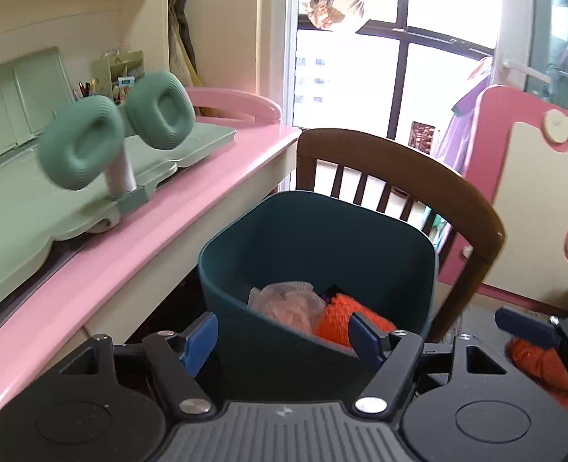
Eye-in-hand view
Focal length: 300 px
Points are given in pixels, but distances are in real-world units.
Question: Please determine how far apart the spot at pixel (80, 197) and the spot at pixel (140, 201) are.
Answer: 7.8cm

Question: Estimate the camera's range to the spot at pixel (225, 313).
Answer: 25.3cm

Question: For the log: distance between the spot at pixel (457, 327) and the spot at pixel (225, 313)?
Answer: 49.9cm

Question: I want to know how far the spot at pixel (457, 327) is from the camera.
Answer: 51.6cm

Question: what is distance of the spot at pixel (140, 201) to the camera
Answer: 31.3cm

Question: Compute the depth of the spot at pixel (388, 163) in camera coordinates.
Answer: 51.2cm

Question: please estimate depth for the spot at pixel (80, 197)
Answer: 29.1cm

